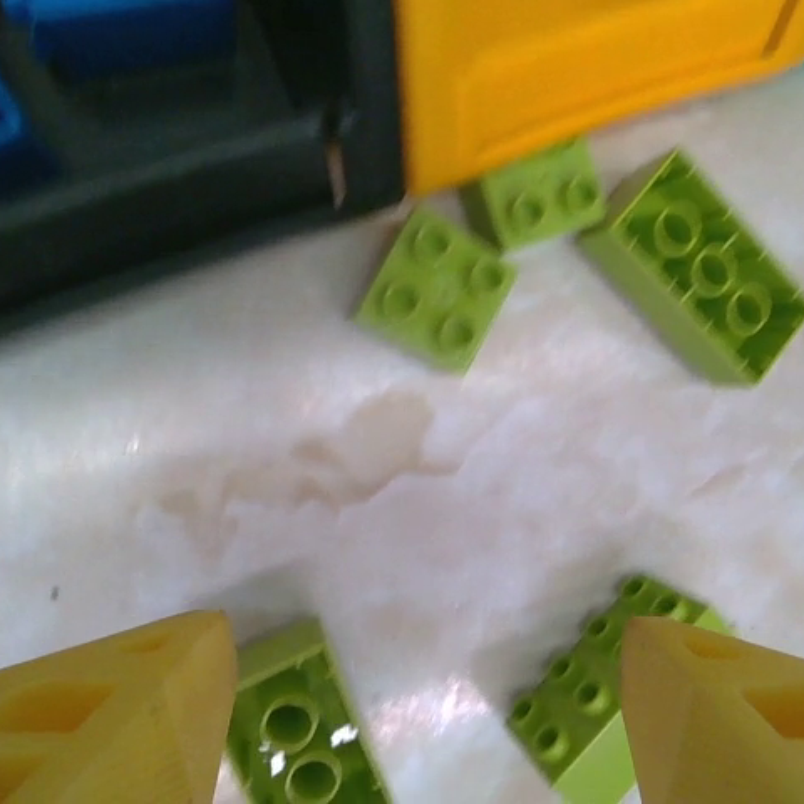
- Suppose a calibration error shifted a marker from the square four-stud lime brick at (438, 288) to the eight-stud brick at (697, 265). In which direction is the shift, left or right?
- right
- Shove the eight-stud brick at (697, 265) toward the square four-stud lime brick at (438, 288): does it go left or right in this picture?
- left
